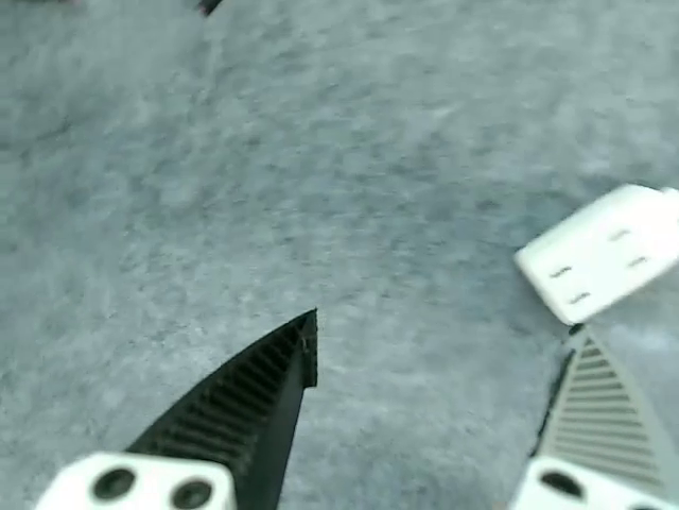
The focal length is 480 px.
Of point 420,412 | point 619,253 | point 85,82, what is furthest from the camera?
point 420,412

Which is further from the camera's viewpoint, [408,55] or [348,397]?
[348,397]

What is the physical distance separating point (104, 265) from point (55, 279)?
25 millimetres

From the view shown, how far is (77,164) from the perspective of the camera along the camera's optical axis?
19.6cm

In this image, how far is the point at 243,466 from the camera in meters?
0.080

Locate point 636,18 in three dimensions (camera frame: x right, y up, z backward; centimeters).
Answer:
(9.9, 7.9, -16.0)

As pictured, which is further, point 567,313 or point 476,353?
point 476,353

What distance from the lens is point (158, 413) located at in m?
0.223

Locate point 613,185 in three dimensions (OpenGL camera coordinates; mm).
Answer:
(100, 25, -175)

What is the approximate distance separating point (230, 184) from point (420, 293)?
88mm

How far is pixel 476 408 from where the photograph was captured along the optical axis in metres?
0.204

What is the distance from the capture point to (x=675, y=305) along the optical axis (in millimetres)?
184

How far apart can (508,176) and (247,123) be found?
0.100 m

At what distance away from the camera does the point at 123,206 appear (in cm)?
19.8

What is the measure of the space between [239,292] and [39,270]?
9.0 cm

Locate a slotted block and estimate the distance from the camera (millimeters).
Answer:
(604, 265), 164 millimeters

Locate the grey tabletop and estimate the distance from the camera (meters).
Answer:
(266, 159), 0.186 meters

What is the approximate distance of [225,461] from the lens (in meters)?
0.081

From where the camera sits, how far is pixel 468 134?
0.575 feet
